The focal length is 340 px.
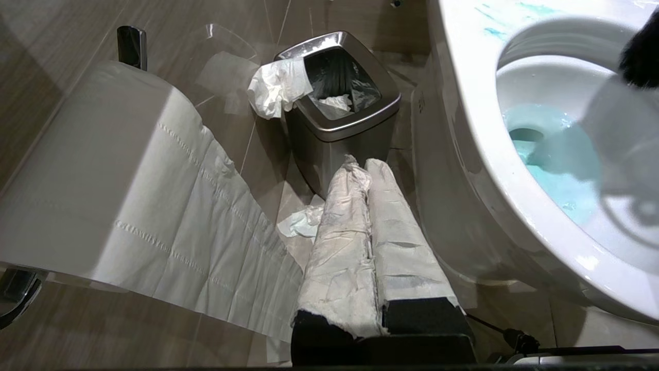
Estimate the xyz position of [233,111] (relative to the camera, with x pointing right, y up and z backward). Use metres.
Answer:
(-0.140, 0.117, -0.494)

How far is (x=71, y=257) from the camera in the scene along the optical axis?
0.132 m

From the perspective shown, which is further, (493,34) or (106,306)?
(493,34)

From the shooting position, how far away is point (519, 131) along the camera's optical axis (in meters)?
0.596

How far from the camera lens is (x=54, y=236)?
0.132 m

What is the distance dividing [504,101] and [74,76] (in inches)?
22.01

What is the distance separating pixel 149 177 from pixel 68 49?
0.131m

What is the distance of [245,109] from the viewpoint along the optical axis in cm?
54.2

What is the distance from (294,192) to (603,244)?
24.02 inches

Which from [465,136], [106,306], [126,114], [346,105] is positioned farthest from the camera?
[346,105]

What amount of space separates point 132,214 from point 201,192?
5.9 centimetres

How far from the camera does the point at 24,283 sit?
0.134 m

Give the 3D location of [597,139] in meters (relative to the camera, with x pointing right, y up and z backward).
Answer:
(0.432, 0.083, -0.536)

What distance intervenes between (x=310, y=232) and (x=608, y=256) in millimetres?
573

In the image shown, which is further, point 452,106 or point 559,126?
point 559,126

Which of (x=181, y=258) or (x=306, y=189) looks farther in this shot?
(x=306, y=189)

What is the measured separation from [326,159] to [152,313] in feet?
1.262

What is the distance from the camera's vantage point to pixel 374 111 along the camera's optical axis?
56.7cm

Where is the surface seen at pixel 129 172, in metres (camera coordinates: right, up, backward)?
(-0.091, 0.009, -0.153)

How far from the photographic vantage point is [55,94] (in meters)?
0.209

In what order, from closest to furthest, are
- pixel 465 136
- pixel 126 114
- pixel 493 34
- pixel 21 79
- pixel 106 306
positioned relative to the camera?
pixel 126 114 < pixel 21 79 < pixel 106 306 < pixel 465 136 < pixel 493 34

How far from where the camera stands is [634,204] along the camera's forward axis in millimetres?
476

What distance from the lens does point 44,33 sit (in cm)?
20.0
